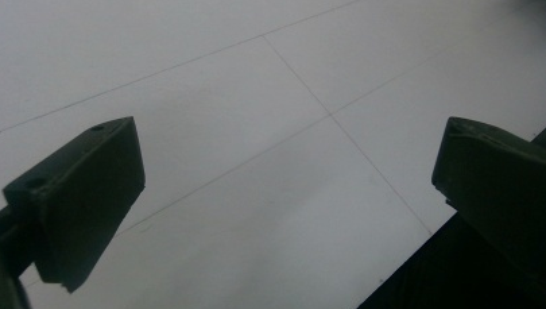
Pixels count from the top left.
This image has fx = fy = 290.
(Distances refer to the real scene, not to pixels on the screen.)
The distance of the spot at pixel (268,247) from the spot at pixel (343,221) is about 5.1 centimetres.
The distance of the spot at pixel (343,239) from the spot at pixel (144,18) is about 22.4 centimetres.
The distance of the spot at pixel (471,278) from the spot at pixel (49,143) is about 26.9 centimetres.
